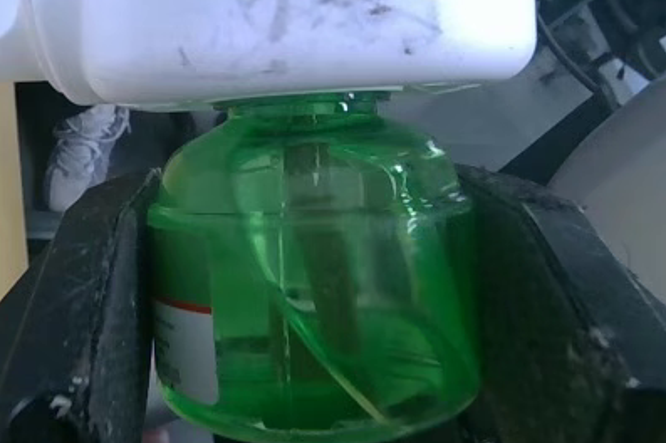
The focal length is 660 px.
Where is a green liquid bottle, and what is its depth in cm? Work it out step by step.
Pixel: (307, 269)
Endpoints: (152, 279), (474, 265)
Apparent span = √((474 − 152)² + (279 − 265)²) = 322 px
Actual span ≈ 3.9 cm
Distance from the camera = focal length × actual span ÷ apparent span = 660 × 3.9 ÷ 322 = 8.0 cm
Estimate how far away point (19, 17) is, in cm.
7.9
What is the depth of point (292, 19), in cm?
6.7
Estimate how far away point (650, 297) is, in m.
0.065
